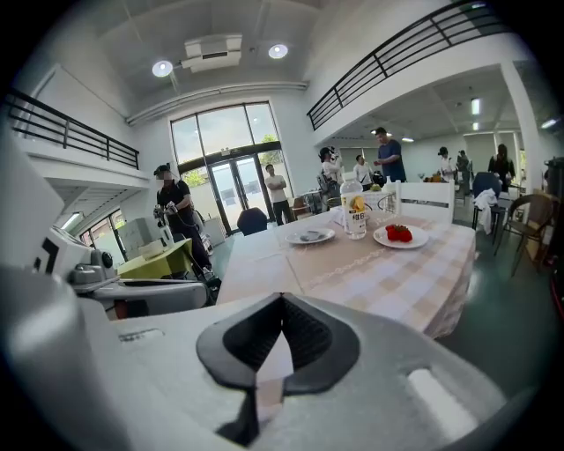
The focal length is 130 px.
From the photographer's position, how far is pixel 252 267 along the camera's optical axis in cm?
36.1

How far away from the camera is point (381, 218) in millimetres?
470

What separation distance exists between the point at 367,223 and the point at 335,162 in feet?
6.762

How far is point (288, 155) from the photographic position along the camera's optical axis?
163.69 inches

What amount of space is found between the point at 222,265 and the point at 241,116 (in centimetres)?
454.0

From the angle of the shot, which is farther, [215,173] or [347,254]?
[215,173]

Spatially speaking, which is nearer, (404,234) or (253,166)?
(404,234)

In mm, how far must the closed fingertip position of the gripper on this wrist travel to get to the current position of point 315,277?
178

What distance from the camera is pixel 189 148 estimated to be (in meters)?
3.343

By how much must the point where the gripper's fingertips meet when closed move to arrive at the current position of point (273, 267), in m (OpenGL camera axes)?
(-0.017, -0.057, -0.231)

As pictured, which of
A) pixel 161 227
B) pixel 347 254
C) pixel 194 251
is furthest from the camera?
pixel 194 251

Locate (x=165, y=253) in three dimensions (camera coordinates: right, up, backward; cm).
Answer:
(-100.4, -23.9, -90.6)

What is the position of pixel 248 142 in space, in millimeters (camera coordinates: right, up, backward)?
(-1099, 2705, -3847)

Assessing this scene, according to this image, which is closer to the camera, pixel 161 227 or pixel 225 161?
pixel 161 227

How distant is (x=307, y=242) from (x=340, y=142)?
546.2 centimetres

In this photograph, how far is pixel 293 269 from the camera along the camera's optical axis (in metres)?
0.306

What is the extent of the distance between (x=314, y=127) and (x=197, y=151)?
13.301 feet

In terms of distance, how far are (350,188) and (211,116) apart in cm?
516.3

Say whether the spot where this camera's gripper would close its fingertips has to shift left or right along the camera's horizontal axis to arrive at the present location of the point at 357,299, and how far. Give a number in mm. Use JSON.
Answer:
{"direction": "right", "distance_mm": 124}

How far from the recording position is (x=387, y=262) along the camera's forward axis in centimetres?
23.0

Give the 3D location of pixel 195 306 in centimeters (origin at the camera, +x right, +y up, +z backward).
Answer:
(-8.1, -7.5, -9.8)

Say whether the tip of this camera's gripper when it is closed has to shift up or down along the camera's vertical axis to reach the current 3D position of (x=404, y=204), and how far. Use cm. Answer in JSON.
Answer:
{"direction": "up", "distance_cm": 17.9}

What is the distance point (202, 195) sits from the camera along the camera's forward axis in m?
3.762

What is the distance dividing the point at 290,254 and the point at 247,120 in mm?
4997

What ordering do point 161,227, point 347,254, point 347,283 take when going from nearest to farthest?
point 347,283
point 347,254
point 161,227

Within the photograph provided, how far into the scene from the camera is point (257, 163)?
4081 mm

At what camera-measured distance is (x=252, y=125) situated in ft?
12.332
